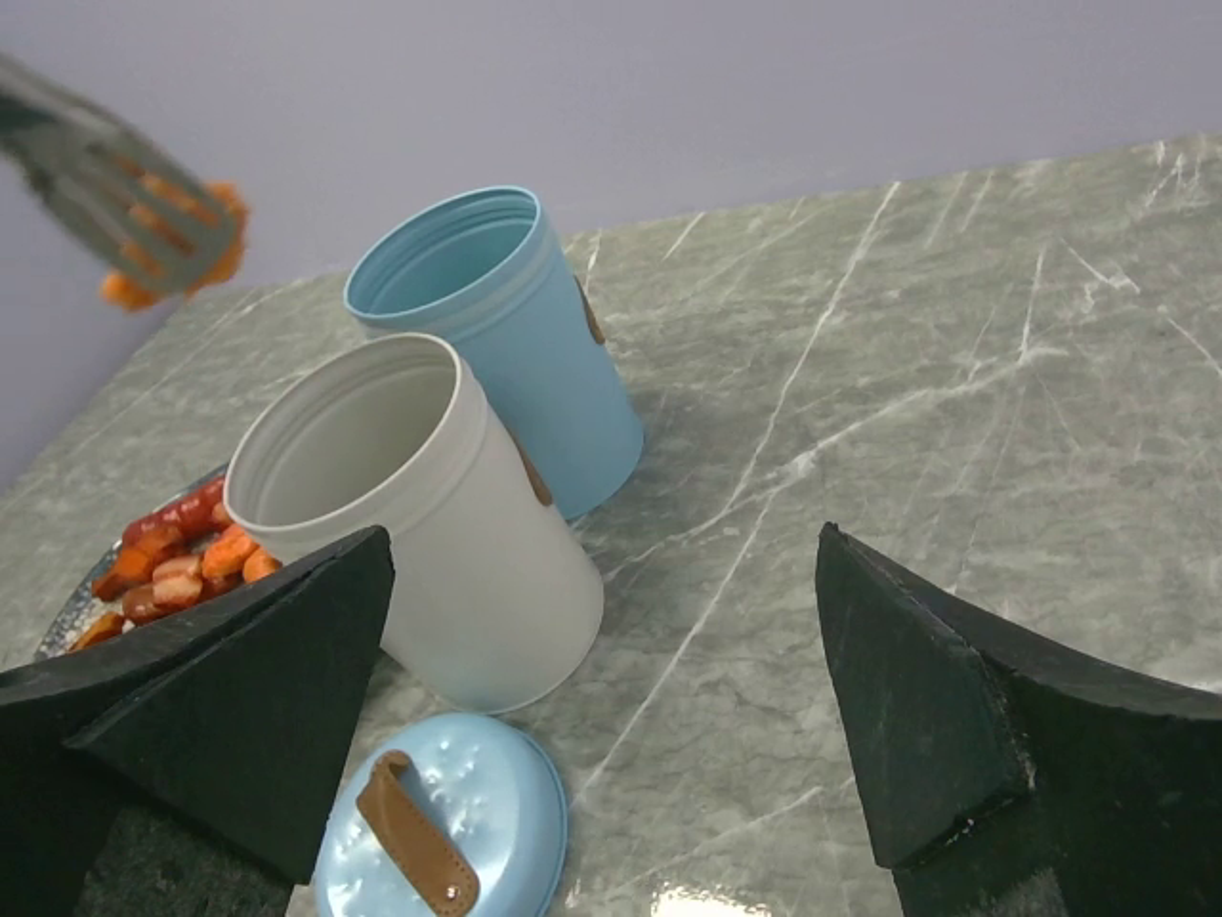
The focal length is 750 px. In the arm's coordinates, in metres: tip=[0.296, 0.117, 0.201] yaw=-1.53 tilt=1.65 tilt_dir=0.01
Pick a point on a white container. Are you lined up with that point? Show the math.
White container: at (388, 438)
Going straight down, the gripper lands at: (793, 849)
Error right in the image ≈ -0.147 m
Error up in the image ≈ 0.162 m
Image right, in the arm's axes = (cos(yaw), sin(yaw)) = (cos(-1.53), sin(-1.53)) = (0.041, -0.999)
Image up, in the arm's axes = (-sin(yaw), cos(yaw)) = (0.999, 0.041)
Move = error right × image right + error up × image up = -0.147 × (0.041, -0.999) + 0.162 × (0.999, 0.041) = (0.156, 0.153) m
New position = tip + move = (0.296, 0.117) + (0.156, 0.153) = (0.452, 0.270) m
Distance to move = √(0.156² + 0.153²) = 0.219 m
Lined up (within 0.02 m)? 0.219 ≥ 0.02, so no
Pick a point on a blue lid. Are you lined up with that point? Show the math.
Blue lid: at (485, 784)
Going straight down, the gripper lands at: (793, 849)
Error right in the image ≈ -0.119 m
Error up in the image ≈ 0.028 m
Image right, in the arm's axes = (cos(yaw), sin(yaw)) = (cos(-1.53), sin(-1.53)) = (0.041, -0.999)
Image up, in the arm's axes = (-sin(yaw), cos(yaw)) = (0.999, 0.041)
Move = error right × image right + error up × image up = -0.119 × (0.041, -0.999) + 0.028 × (0.999, 0.041) = (0.023, 0.120) m
New position = tip + move = (0.296, 0.117) + (0.023, 0.120) = (0.319, 0.237) m
Distance to move = √(0.023² + 0.120²) = 0.122 m
Lined up (within 0.02 m)? 0.122 ≥ 0.02, so no
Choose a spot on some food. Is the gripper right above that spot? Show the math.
Food: at (176, 564)
Going straight down, the gripper lands at: (793, 849)
Error right in the image ≈ -0.354 m
Error up in the image ≈ 0.186 m
Image right, in the arm's axes = (cos(yaw), sin(yaw)) = (cos(-1.53), sin(-1.53)) = (0.041, -0.999)
Image up, in the arm's axes = (-sin(yaw), cos(yaw)) = (0.999, 0.041)
Move = error right × image right + error up × image up = -0.354 × (0.041, -0.999) + 0.186 × (0.999, 0.041) = (0.171, 0.361) m
New position = tip + move = (0.296, 0.117) + (0.171, 0.361) = (0.467, 0.478) m
Distance to move = √(0.171² + 0.361²) = 0.399 m
Lined up (within 0.02 m)? 0.399 ≥ 0.02, so no
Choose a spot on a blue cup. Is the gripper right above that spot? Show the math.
Blue cup: at (524, 335)
Going straight down, the gripper lands at: (793, 849)
Error right in the image ≈ -0.074 m
Error up in the image ≈ 0.197 m
Image right, in the arm's axes = (cos(yaw), sin(yaw)) = (cos(-1.53), sin(-1.53)) = (0.041, -0.999)
Image up, in the arm's axes = (-sin(yaw), cos(yaw)) = (0.999, 0.041)
Move = error right × image right + error up × image up = -0.074 × (0.041, -0.999) + 0.197 × (0.999, 0.041) = (0.194, 0.082) m
New position = tip + move = (0.296, 0.117) + (0.194, 0.082) = (0.490, 0.199) m
Distance to move = √(0.194² + 0.082²) = 0.211 m
Lined up (within 0.02 m)? 0.211 ≥ 0.02, so no
